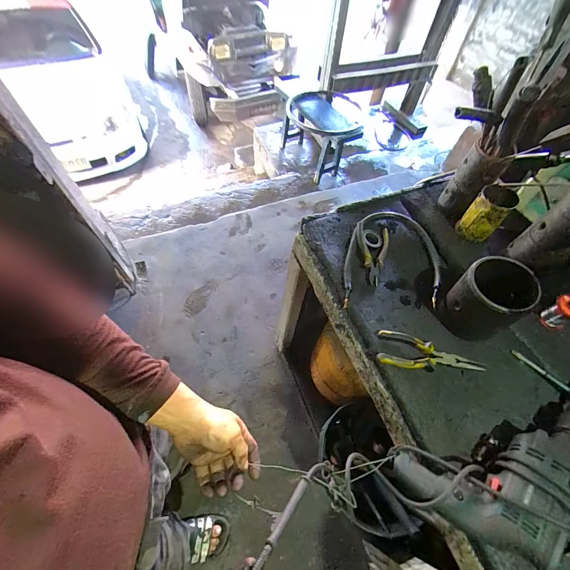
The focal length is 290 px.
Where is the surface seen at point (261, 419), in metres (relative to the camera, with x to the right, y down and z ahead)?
(-0.095, 0.538, 1.156)

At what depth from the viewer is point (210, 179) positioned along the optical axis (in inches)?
101.68

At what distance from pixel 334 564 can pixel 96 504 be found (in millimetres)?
1057

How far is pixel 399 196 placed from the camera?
729 millimetres

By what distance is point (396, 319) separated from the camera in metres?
0.578

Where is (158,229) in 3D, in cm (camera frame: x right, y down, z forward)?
(-77.2, -33.8, 176.4)

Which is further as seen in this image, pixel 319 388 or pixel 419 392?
pixel 319 388

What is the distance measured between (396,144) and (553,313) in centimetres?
208.7

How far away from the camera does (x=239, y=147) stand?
8.550ft

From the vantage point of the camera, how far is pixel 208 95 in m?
2.440

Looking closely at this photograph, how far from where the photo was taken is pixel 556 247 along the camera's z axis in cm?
54.0

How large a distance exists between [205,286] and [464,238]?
3.596ft

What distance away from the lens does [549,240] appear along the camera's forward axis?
539 millimetres

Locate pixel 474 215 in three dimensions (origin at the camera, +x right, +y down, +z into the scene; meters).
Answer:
(0.408, -0.149, 0.624)

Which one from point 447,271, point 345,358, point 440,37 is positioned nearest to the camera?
point 447,271

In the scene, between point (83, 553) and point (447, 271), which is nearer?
point (83, 553)

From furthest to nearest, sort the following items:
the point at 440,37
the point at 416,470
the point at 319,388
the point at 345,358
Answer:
the point at 440,37 → the point at 319,388 → the point at 345,358 → the point at 416,470

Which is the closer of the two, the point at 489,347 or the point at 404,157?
the point at 489,347

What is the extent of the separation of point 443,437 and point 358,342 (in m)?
0.203

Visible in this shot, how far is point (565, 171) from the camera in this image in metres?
0.645

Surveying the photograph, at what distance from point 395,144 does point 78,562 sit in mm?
2641

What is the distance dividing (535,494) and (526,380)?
0.660ft

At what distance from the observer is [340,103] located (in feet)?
6.327
